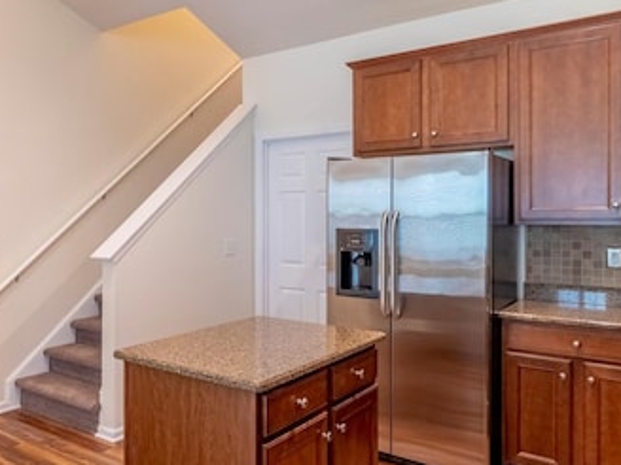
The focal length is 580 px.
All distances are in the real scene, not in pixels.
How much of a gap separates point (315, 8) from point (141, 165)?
2068 mm

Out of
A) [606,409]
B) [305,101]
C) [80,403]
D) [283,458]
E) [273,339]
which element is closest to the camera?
[283,458]

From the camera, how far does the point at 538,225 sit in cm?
364

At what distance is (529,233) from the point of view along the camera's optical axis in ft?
12.1

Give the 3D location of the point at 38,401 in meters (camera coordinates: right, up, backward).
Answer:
(-1.90, -1.19, -3.81)

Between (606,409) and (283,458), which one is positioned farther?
(606,409)

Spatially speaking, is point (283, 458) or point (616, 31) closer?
point (283, 458)

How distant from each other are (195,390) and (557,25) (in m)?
2.60

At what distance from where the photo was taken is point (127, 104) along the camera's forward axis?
496 centimetres

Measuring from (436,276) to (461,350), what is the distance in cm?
39

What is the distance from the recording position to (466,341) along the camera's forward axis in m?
3.13

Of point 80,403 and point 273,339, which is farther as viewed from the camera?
point 80,403

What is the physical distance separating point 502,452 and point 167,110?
3911 millimetres

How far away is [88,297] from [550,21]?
3732 mm

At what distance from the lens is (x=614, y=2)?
11.4 ft

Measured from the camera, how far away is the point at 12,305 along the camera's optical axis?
155 inches

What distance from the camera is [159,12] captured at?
14.3 ft

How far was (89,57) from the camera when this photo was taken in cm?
459

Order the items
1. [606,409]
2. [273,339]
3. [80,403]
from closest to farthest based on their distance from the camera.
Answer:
[273,339]
[606,409]
[80,403]

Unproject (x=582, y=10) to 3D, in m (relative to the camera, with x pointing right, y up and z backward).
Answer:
(1.47, 1.23, -3.54)

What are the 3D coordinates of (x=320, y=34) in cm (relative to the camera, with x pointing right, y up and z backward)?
(5, 143, -431)

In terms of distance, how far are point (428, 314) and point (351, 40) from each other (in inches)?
83.0

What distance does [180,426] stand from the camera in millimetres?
1976
